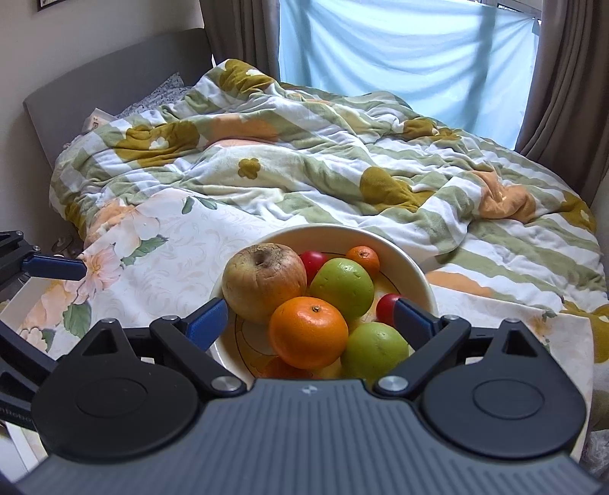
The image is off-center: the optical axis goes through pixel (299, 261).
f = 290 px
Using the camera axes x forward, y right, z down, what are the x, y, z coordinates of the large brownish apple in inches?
[8.1, -1.3, 1.4]
